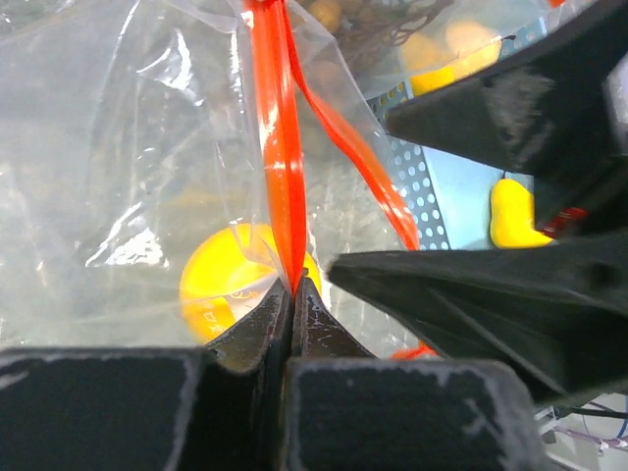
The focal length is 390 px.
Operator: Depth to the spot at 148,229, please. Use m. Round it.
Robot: 0.31
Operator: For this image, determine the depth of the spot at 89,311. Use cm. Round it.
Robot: 29
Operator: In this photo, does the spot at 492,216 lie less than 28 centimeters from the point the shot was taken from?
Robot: No
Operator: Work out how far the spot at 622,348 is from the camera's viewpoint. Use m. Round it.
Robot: 0.10
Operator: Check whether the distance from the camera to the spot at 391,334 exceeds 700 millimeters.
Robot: No
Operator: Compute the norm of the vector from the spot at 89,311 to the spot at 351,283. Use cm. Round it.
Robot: 24
